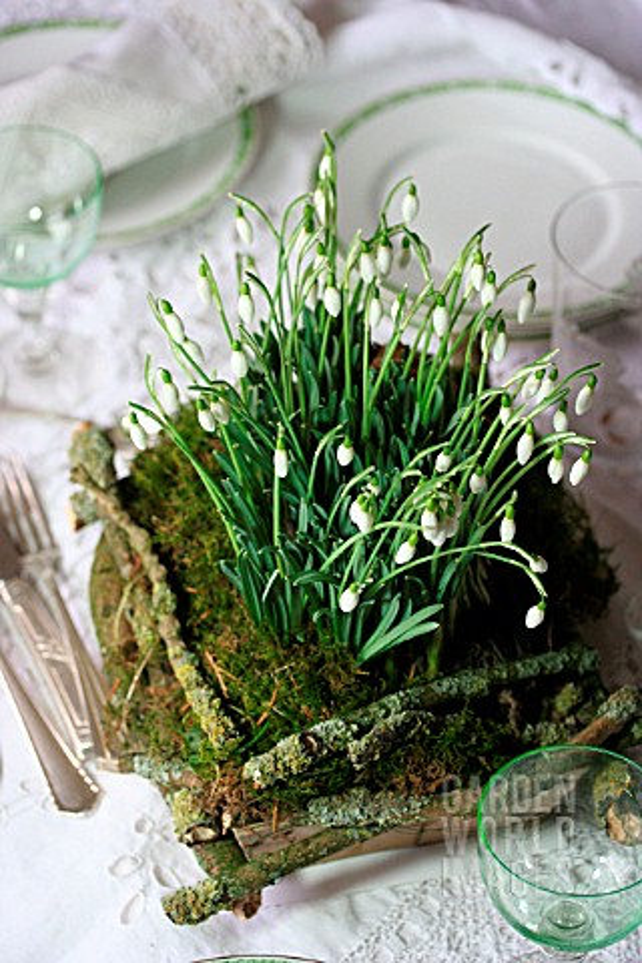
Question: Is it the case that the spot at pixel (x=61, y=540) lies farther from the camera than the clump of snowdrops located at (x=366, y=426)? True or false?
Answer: true

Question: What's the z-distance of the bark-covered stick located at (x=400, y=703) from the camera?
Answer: 0.741 m

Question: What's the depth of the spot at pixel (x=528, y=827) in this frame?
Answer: 0.753 m

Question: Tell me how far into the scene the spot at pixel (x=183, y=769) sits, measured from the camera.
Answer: 0.753 m

